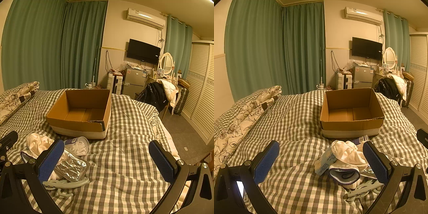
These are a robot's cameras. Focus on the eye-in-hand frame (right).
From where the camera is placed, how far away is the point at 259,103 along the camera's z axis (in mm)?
543

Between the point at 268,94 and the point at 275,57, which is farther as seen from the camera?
the point at 275,57

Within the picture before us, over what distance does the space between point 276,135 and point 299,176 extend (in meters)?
0.271

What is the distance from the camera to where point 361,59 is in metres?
1.939

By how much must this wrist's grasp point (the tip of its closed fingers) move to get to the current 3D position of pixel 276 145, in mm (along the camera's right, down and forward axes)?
(-46, -1, -35)

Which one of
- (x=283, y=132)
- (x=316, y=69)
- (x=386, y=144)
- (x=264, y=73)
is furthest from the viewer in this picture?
(x=316, y=69)

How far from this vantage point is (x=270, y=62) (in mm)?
1439

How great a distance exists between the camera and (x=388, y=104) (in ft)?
1.406

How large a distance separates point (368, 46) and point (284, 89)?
6.902 ft

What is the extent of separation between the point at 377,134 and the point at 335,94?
0.252 meters

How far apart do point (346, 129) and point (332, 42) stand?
7.034ft

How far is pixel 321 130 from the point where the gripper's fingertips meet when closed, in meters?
0.264

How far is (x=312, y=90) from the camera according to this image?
2.393m

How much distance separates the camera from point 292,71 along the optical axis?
2194 mm

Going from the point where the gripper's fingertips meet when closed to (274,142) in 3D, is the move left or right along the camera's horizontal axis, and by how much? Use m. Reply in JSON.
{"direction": "left", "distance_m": 0.047}

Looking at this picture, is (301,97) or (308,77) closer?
(301,97)

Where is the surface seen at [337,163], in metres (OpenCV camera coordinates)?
(0.032, 0.105, 0.167)

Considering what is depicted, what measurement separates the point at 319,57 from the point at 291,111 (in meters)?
1.961

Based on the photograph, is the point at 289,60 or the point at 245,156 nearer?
the point at 245,156

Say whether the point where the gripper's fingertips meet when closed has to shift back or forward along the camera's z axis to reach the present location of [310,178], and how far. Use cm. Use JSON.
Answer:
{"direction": "forward", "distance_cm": 5.2}

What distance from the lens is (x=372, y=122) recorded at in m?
0.290

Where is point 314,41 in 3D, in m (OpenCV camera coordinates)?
(-0.134, -1.452, 1.896)

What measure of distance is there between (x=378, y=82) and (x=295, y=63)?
5.718 ft

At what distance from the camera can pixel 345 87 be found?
1.837m

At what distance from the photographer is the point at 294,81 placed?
2.299 m

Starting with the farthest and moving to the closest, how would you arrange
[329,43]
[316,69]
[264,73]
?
[316,69]
[329,43]
[264,73]

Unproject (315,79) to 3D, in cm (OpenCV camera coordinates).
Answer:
(-13.9, -65.0, 229.6)
